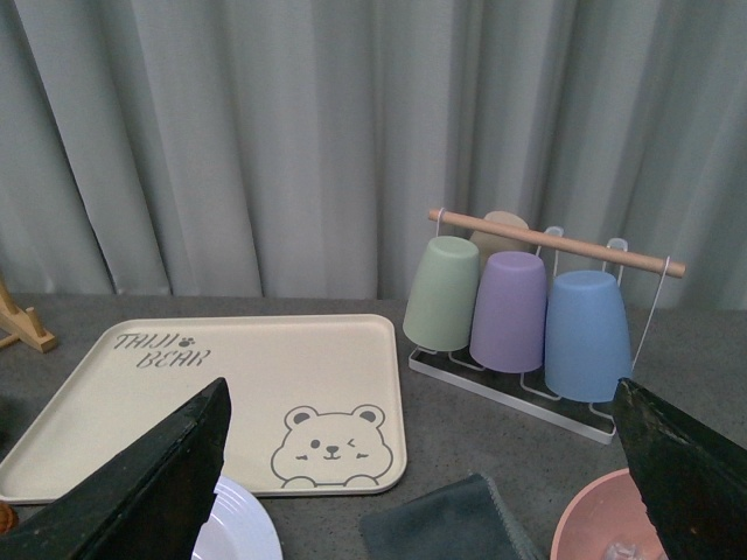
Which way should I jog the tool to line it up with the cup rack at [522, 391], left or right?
Looks like right.
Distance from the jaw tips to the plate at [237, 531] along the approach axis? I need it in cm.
13.8 centimeters or so.
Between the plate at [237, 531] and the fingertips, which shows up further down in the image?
In the image, the plate at [237, 531] appears further down.
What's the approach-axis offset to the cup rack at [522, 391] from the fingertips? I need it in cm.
I'd say 30.7 centimeters.
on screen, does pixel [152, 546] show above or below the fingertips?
In the picture, pixel [152, 546] is below the fingertips.
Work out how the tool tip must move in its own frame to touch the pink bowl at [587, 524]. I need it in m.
Shift 0.139 meters right, 0.233 meters down and 0.117 meters forward.
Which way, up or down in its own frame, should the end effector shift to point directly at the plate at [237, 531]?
In the gripper's own frame, pointing straight at the plate at [237, 531] requires the gripper to move down.
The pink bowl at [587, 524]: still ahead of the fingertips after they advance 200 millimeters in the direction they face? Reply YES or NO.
NO.
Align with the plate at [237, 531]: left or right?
Should be left.
